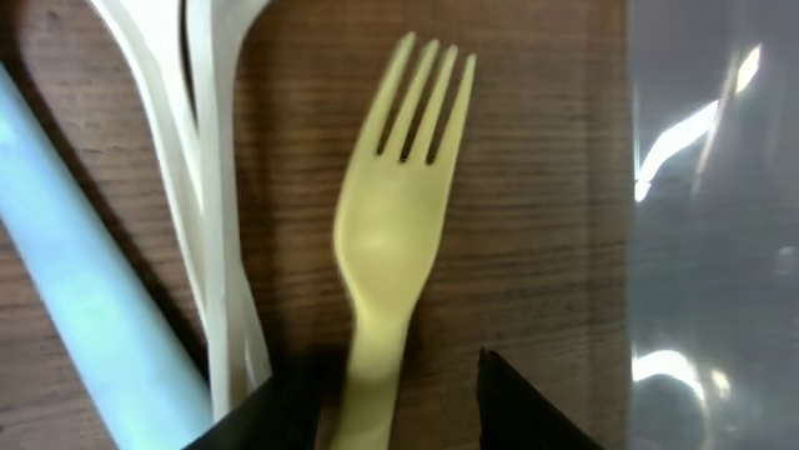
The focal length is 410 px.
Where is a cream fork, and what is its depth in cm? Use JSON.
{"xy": [395, 191], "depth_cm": 9.1}
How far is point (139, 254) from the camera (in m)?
0.09
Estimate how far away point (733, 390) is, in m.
0.14
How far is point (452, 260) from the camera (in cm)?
10.3
